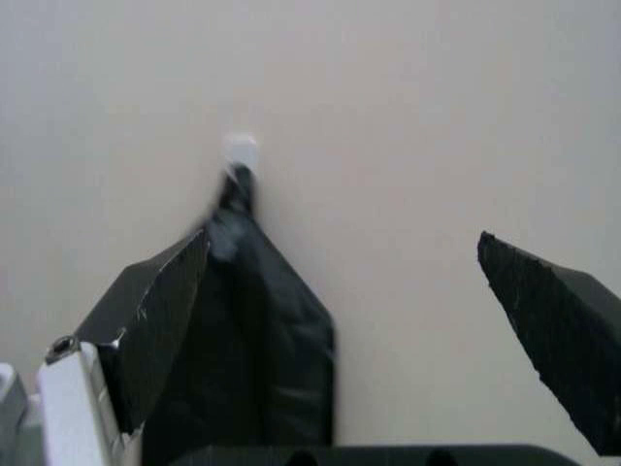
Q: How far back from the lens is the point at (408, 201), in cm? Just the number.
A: 41.7
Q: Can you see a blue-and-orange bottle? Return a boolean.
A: false
